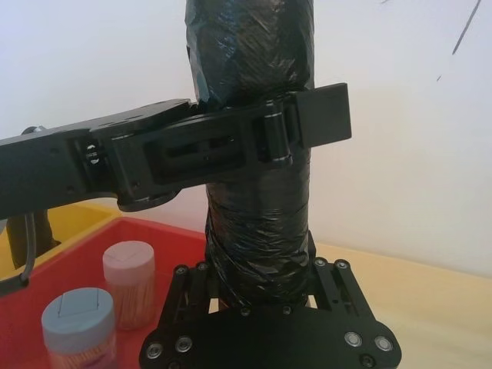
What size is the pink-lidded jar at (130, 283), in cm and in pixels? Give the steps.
True size ≈ 9.0 cm
Endpoints: (127, 241), (134, 328)
Size in the image = √((134 - 127)² + (328 - 241)²) = 87 px
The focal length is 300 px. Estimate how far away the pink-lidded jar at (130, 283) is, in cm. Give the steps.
Depth = focal length · true size / size in the image = 300 · 9.0 / 87 = 31.0 cm
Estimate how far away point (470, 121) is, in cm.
27.5
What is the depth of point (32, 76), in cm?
42.6
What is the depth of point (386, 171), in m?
0.32
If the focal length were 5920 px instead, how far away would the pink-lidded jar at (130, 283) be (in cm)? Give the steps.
Depth = focal length · true size / size in the image = 5920 · 9.0 / 87 = 612.4 cm
